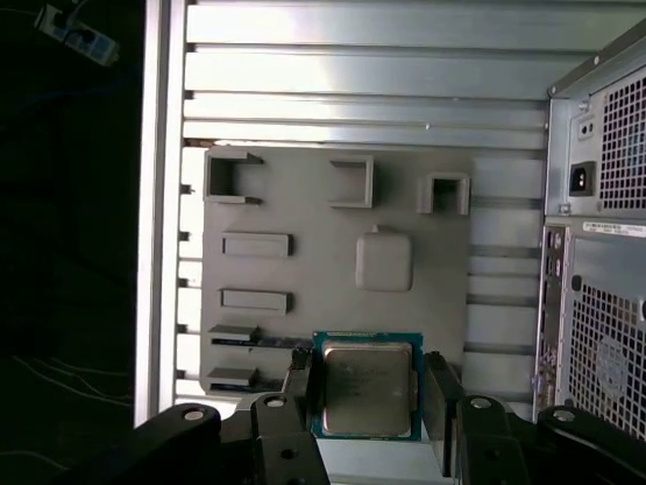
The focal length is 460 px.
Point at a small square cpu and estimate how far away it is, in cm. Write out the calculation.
Location: (370, 370)
Endpoints: (366, 438), (368, 334)
Span in pixels = sqrt((368 - 366)^2 + (438 - 334)^2) = 104 px
Real span ≈ 3.5 cm
Distance = focal length * real span / span in pixels = 460 * 3.5 / 104 = 15.5 cm
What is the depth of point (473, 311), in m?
0.376
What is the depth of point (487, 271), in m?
0.374
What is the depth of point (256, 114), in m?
0.385
